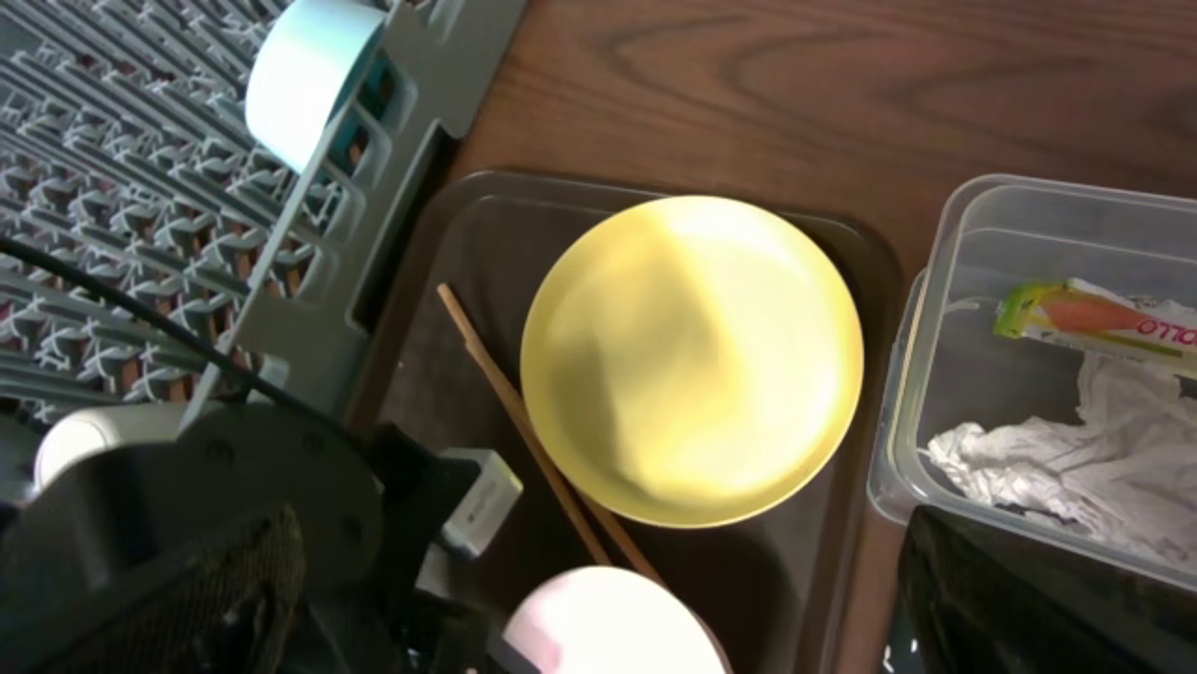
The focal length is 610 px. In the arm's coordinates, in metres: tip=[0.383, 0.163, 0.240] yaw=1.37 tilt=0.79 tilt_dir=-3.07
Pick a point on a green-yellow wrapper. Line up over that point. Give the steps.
Green-yellow wrapper: pixel (1104, 324)
Where the gripper would land: (716, 544)
Offset right in the image ≈ 0.184 m
Offset up in the image ≈ 0.096 m
Image right, in the arm's axes = (cos(yaw), sin(yaw)) = (cos(1.37), sin(1.37)) = (0.199, 0.980)
Image up, in the arm's axes = (-sin(yaw), cos(yaw)) = (-0.980, 0.199)
Move = offset right * image right + offset up * image up = 0.184 * (0.199, 0.980) + 0.096 * (-0.980, 0.199) = (-0.057, 0.199) m
Goal = tip + move = (0.383, 0.163) + (-0.057, 0.199) = (0.326, 0.362) m
Length of the move = sqrt((-0.057)^2 + 0.199^2) = 0.207 m
Already lined up (within 0.02 m)? 0.207 >= 0.02, so no
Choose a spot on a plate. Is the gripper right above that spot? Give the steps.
Plate: pixel (692, 356)
Where the gripper would land: (716, 544)
Offset right in the image ≈ -0.007 m
Offset up in the image ≈ 0.103 m
Image right, in the arm's axes = (cos(yaw), sin(yaw)) = (cos(1.37), sin(1.37)) = (0.199, 0.980)
Image up, in the arm's axes = (-sin(yaw), cos(yaw)) = (-0.980, 0.199)
Move = offset right * image right + offset up * image up = -0.007 * (0.199, 0.980) + 0.103 * (-0.980, 0.199) = (-0.102, 0.014) m
Goal = tip + move = (0.383, 0.163) + (-0.102, 0.014) = (0.281, 0.177) m
Length of the move = sqrt((-0.102)^2 + 0.014^2) = 0.103 m
Lined up (within 0.02 m)? 0.103 >= 0.02, so no
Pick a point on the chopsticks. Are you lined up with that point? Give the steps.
Chopsticks: pixel (533, 450)
Where the gripper would land: (716, 544)
Offset right in the image ≈ -0.101 m
Offset up in the image ≈ 0.052 m
Image right, in the arm's axes = (cos(yaw), sin(yaw)) = (cos(1.37), sin(1.37)) = (0.199, 0.980)
Image up, in the arm's axes = (-sin(yaw), cos(yaw)) = (-0.980, 0.199)
Move = offset right * image right + offset up * image up = -0.101 * (0.199, 0.980) + 0.052 * (-0.980, 0.199) = (-0.071, -0.089) m
Goal = tip + move = (0.383, 0.163) + (-0.071, -0.089) = (0.312, 0.074) m
Length of the move = sqrt((-0.071)^2 + (-0.089)^2) = 0.114 m
Lined up (within 0.02 m)? 0.114 >= 0.02, so no
